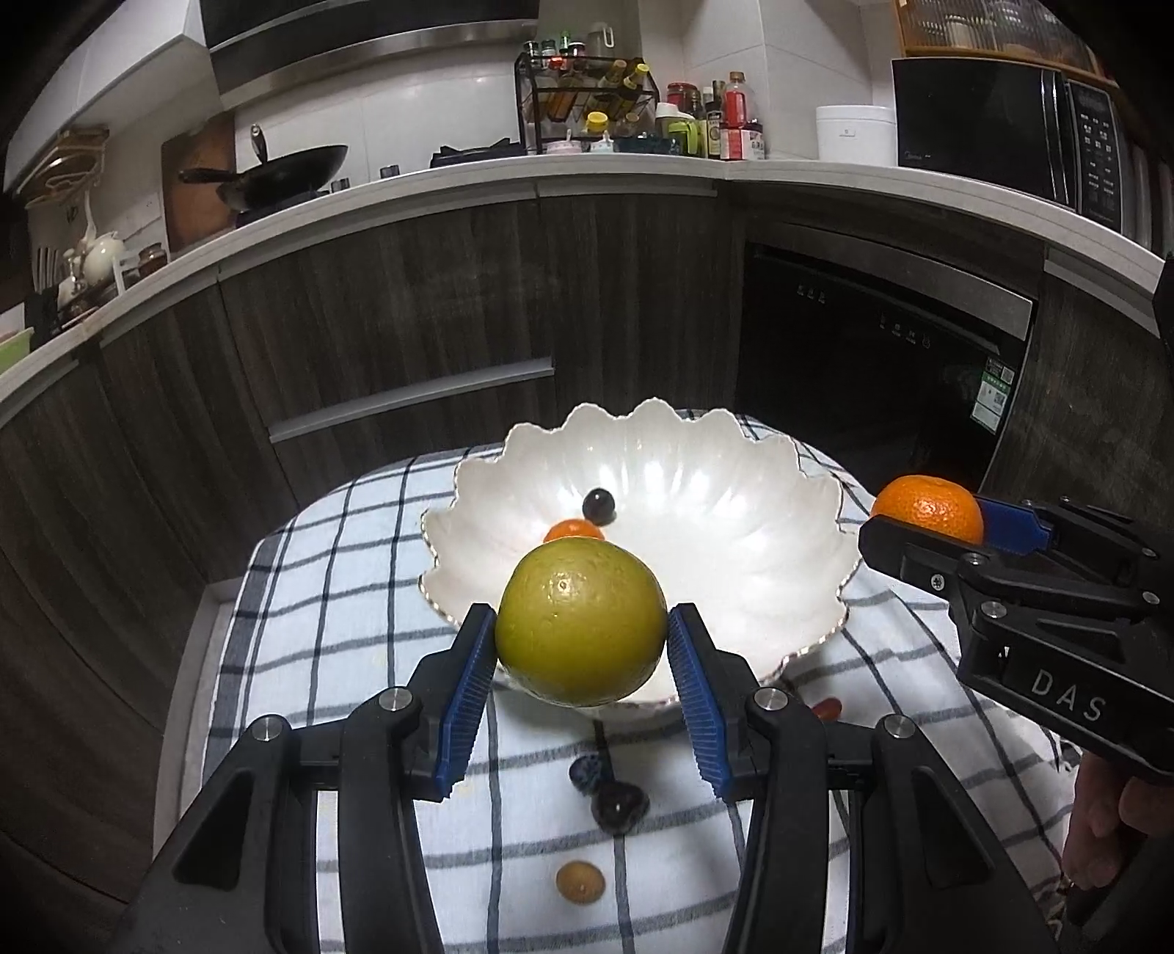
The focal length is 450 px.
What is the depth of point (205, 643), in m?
0.764
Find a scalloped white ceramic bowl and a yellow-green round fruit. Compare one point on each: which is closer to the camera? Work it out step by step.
Scalloped white ceramic bowl: pixel (735, 531), depth ≈ 33.6 cm
Yellow-green round fruit: pixel (580, 630), depth ≈ 9.6 cm
Depths: 9.6 < 33.6
Answer: yellow-green round fruit
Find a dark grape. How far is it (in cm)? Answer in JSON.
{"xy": [621, 803], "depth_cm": 17.7}
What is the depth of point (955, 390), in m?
0.414
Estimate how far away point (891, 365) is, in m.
0.515
